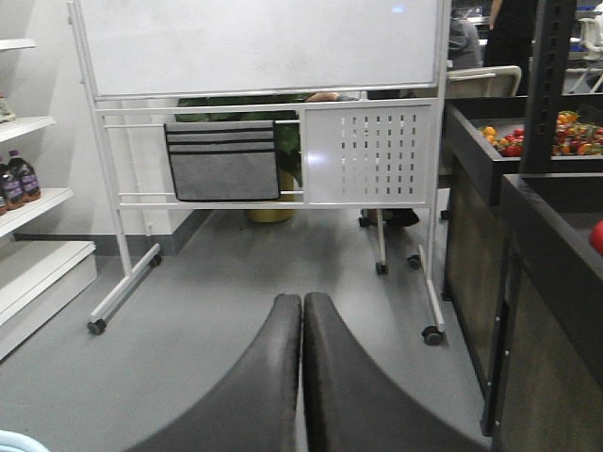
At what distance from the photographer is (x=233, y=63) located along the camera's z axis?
157.6 centimetres

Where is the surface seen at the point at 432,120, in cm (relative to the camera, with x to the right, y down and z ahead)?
(44.7, -31.1, 156.3)

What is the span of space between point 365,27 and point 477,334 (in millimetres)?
999

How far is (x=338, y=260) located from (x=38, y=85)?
155.7cm

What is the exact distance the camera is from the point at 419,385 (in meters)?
1.411

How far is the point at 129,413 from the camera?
1383 millimetres

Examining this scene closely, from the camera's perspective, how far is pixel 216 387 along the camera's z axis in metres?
0.075

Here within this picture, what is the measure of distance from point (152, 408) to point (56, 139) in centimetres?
137.8

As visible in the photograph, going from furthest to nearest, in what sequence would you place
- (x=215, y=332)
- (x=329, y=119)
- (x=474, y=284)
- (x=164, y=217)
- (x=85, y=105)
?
1. (x=164, y=217)
2. (x=85, y=105)
3. (x=215, y=332)
4. (x=329, y=119)
5. (x=474, y=284)

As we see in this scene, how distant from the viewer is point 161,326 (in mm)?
1779

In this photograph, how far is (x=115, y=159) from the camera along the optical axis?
83.10 inches

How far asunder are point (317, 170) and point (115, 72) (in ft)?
2.590

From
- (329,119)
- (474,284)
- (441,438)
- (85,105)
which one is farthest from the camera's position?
(85,105)

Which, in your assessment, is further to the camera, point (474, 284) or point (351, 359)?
point (474, 284)

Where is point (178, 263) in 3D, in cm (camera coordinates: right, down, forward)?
(-58.4, 24.5, 225.4)

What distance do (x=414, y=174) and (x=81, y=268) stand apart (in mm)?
1463

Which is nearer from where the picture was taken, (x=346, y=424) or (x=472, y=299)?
(x=346, y=424)

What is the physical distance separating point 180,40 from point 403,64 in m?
0.744

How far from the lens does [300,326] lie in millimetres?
98

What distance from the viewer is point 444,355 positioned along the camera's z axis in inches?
60.13

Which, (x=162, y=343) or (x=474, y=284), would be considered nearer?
(x=474, y=284)

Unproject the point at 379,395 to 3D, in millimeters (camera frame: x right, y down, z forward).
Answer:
(12, 29, 73)

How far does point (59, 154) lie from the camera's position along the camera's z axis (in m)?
2.191
